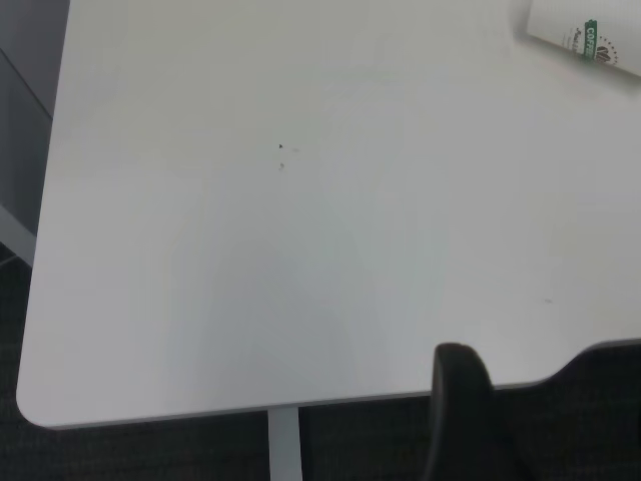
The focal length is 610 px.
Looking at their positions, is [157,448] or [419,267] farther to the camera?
[157,448]

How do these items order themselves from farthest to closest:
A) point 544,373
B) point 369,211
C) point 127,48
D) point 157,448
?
point 157,448 > point 127,48 > point 369,211 > point 544,373

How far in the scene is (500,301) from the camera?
501 mm

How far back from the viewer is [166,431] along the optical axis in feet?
4.133

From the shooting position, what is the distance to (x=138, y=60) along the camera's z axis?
637 mm

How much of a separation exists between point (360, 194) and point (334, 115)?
0.092 metres

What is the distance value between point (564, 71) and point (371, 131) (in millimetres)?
193

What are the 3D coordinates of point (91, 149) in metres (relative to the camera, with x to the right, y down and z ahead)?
(-0.225, -0.094, 0.591)

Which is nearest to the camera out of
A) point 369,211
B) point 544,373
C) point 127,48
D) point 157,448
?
point 544,373

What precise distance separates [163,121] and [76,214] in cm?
12.2

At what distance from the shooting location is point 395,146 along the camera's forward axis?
1.877 feet

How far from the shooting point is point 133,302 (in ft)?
1.706

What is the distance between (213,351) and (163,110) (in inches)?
10.02

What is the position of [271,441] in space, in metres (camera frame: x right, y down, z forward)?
(-0.108, 0.378, 1.200)

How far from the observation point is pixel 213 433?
1250 millimetres

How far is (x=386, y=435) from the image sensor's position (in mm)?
1221

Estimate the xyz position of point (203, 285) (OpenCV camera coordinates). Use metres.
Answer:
(-0.105, 0.032, 0.523)

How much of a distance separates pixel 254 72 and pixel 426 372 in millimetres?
343

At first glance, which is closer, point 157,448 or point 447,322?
point 447,322

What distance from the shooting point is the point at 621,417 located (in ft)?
3.999

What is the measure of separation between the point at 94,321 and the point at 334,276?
7.98 inches

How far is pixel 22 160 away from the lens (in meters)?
0.794

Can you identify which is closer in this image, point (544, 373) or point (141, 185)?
point (544, 373)
